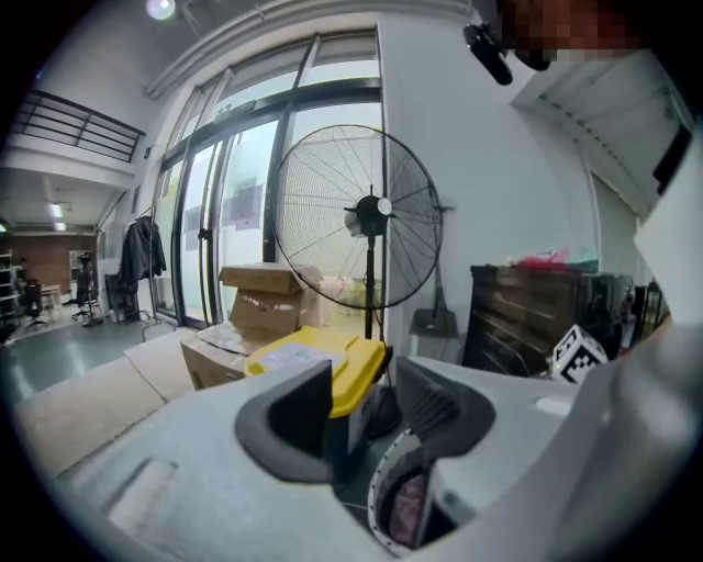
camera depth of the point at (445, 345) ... 0.75 m
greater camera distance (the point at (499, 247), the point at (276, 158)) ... The point at (276, 158)
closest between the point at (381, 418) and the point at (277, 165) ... The point at (381, 418)
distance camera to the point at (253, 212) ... 1.33 m
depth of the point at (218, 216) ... 1.36 m
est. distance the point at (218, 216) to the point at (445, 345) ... 2.23 m
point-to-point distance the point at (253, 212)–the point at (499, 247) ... 2.00 m
